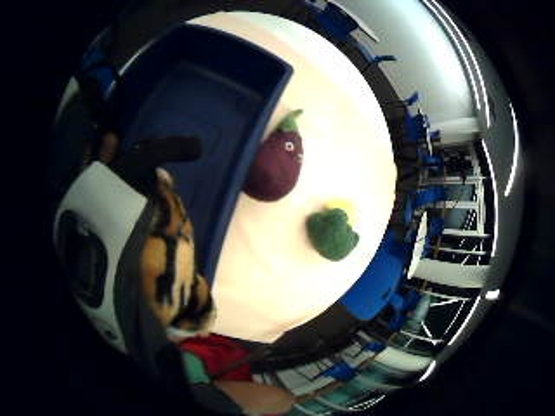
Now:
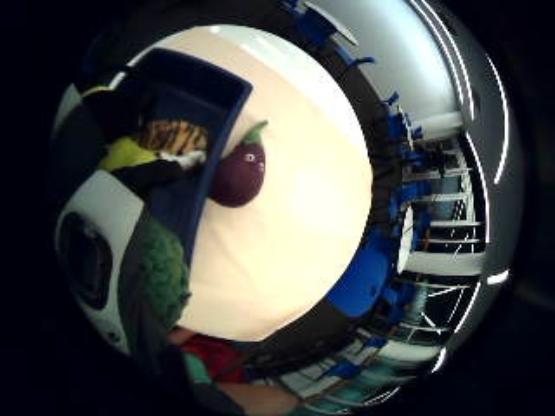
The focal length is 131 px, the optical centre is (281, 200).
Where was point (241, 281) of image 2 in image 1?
[265, 281]
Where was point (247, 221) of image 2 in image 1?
[278, 217]
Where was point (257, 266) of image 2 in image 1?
[283, 265]
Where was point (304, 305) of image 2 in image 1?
[318, 307]
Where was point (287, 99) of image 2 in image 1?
[320, 90]
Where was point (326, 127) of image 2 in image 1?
[358, 122]
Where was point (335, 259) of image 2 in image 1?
[357, 260]
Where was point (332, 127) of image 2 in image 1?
[363, 123]
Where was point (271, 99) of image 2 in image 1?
[305, 88]
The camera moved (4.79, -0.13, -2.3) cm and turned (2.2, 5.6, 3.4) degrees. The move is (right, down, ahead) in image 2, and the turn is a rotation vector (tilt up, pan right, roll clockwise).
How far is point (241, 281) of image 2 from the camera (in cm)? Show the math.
In image 1: (265, 281)
Lens distortion: too large to triangulate
Depth by eye ≈ 28.7 cm
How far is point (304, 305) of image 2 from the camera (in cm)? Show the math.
In image 1: (318, 307)
Lens distortion: too large to triangulate
Depth by eye ≈ 39.0 cm
